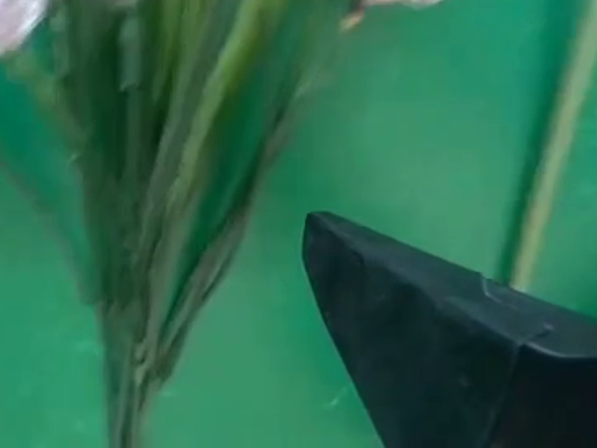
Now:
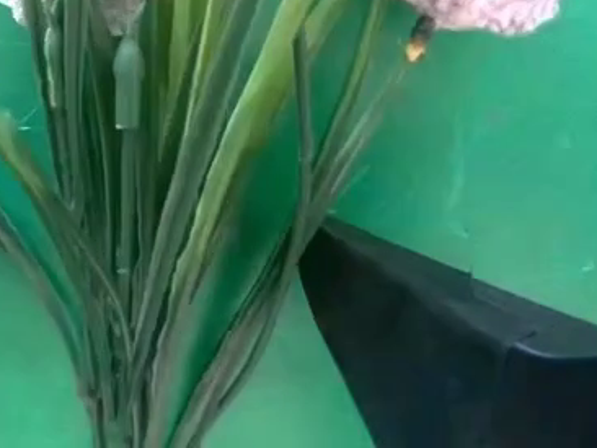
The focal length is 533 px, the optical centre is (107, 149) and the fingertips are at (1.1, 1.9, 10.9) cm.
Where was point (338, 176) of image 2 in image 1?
[295, 113]
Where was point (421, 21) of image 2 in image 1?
out of view
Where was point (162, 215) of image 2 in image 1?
[158, 153]
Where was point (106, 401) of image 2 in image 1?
[114, 299]
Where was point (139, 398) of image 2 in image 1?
[141, 296]
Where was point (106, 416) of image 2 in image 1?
[112, 312]
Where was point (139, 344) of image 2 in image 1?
[141, 254]
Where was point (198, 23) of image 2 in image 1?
[185, 0]
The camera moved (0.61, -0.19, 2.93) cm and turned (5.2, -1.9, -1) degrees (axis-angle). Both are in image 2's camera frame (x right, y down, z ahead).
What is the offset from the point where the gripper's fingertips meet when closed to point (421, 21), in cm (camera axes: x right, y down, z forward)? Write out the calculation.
Same point in image 1: out of view, so can't triangulate
Estimated depth ≈ 9.8 cm
Right of the camera = (x - centre x) · depth / focal length = (421 - 107) · 9.8 / 533 = 5.8 cm
Down from the camera = (y - centre y) · depth / focal length = (21 - 149) · 9.8 / 533 = -2.4 cm
From the fingertips = (right, down, depth) - fingertips = (5.8, -2.4, 9.8) - (1.1, 1.9, 10.9) = (4.7, -4.3, -1.1) cm
Between the fingers? no
